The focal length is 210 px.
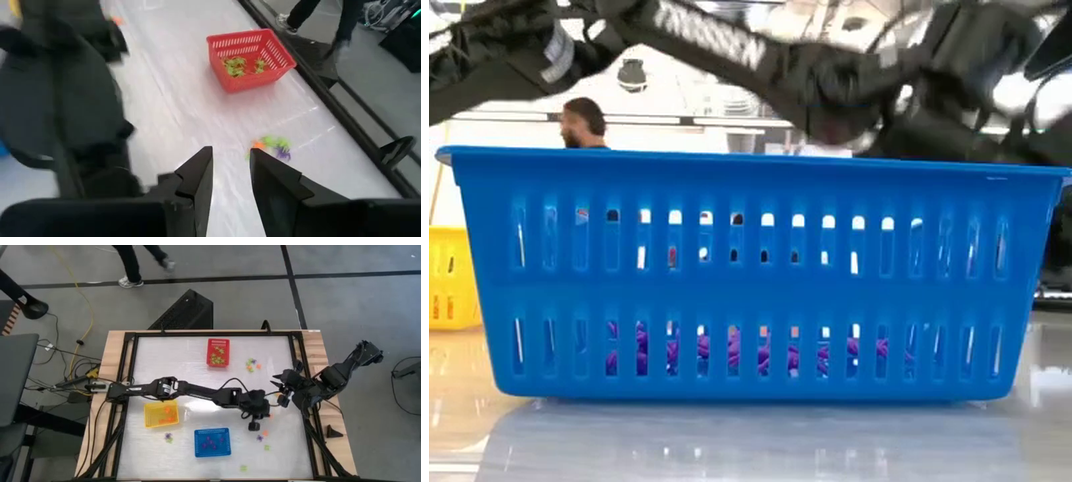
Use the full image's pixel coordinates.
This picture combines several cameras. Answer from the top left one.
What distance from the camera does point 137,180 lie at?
0.519 ft

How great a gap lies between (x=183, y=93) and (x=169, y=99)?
0.093 ft

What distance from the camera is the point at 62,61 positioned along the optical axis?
12.3 centimetres

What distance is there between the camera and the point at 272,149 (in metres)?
0.368

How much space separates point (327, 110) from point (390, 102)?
183.1cm

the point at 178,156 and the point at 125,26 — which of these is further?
the point at 125,26

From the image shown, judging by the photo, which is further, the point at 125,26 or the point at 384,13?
the point at 384,13

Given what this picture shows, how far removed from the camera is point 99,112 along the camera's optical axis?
0.130 meters

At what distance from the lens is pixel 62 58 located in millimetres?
123

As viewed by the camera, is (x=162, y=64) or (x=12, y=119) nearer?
(x=12, y=119)

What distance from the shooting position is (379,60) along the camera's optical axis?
2.087 metres

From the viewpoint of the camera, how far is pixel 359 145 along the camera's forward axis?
41.0 cm

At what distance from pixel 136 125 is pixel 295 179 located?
309 mm

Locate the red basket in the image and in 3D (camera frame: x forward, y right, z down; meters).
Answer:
[250, 55], at (0.468, 0.077, -0.139)

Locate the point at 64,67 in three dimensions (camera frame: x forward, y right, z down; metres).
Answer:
(0.123, -0.089, -0.030)

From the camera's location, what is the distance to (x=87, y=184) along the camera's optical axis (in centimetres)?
13.4

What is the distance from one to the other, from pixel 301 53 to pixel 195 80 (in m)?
0.719

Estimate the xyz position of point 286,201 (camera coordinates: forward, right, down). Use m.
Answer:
(0.063, 0.021, 0.025)
